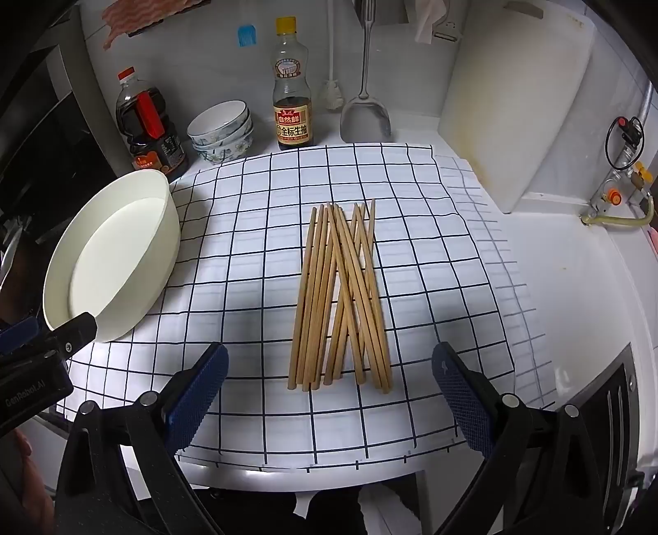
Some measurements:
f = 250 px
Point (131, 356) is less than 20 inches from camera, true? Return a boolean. True
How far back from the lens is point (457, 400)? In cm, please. ~8.0 centimeters.
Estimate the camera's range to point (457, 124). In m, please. ~0.396 meters.
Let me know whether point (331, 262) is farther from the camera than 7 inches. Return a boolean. True
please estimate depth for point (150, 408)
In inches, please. ~2.3 inches.
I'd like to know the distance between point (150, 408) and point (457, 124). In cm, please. ~58.5 centimeters.
